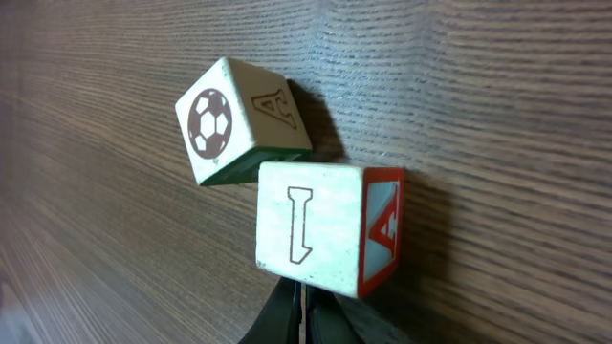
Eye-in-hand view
Comparing the circle and the cube at (328, 204), the smaller distance from the camera belongs to the cube.
The estimated width of the cube at (328, 204) is 2.9 centimeters.
In real life, the cube at (328, 204) is about 4.0 centimeters long.
Going straight from the cube at (328, 204) to the circle at (208, 122) covers 4.8 centimeters.
